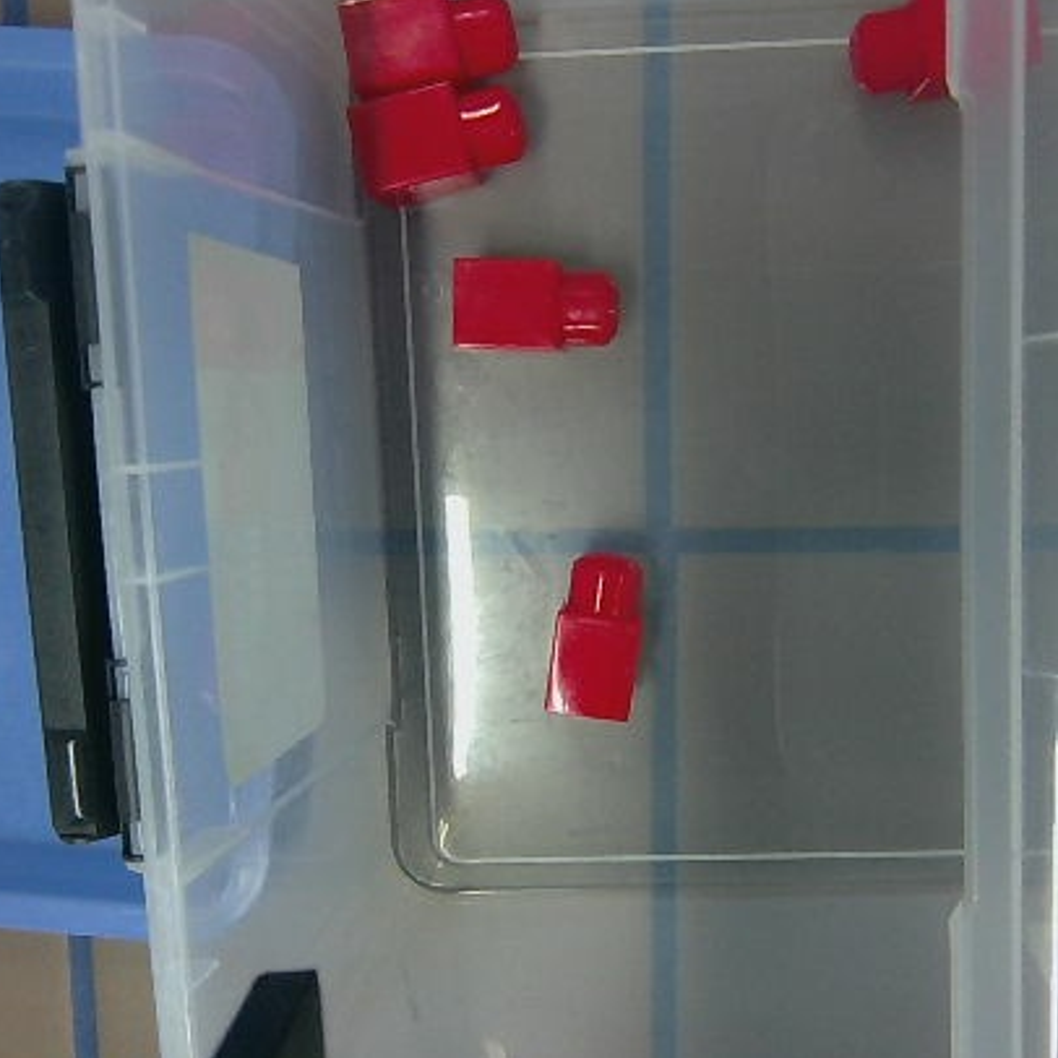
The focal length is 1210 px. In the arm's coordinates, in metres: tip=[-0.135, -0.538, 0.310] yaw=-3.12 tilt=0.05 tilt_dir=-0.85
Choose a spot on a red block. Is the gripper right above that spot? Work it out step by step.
Red block: at (512, 303)
Spot straight below the gripper: (655, 648)
Offset right in the picture ≈ -0.047 m
Offset up in the picture ≈ 0.126 m
Picture right, in the arm's axes = (cos(yaw), sin(yaw)) = (cos(-3.12), sin(-3.12)) = (-1.000, -0.022)
Picture up, in the arm's axes = (-sin(yaw), cos(yaw)) = (0.022, -1.000)
Move = offset right × picture right + offset up × picture up = -0.047 × (-1.000, -0.022) + 0.126 × (0.022, -1.000) = (0.050, -0.125) m
Goal = tip + move = (-0.135, -0.538) + (0.050, -0.125) = (-0.085, -0.663) m
Length of the move = √(0.050² + (-0.125)²) = 0.135 m
Lined up (within 0.02 m)? 0.135 ≥ 0.02, so no
